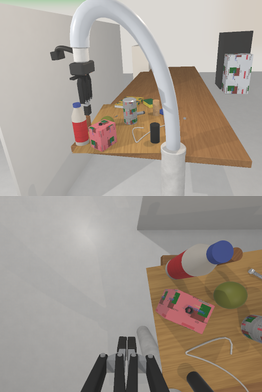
### camera to the bottle at column 199, row 259 distance pls
I need it in cm.
21.1

### How far is the ball at column 230, row 295 from the cylinder at column 197, row 383? I need it in cm.
22.2

### I'm trying to figure out if the spot at pixel column 97, row 205 or the nut at column 191, row 311 is closer to the camera. Which?
nut at column 191, row 311

### From where the camera sits, does the box at column 177, row 313 lie nearer than the cylinder at column 197, row 383? Yes or no?
yes

### checking depth order, the bolt at column 255, row 273 or the ball at column 230, row 295 nearer the camera?
ball

### Please report the distance between the lens and the spot at pixel column 76, row 364. I need it in cm.
97.0

### I need the actual distance from the spot at pixel column 140, row 316 to the bolt at column 255, row 273, not the on-screen one. I need it in cm.
70.2

### what depth is the spot at pixel column 141, row 324 at
I need it in cm.
97.5

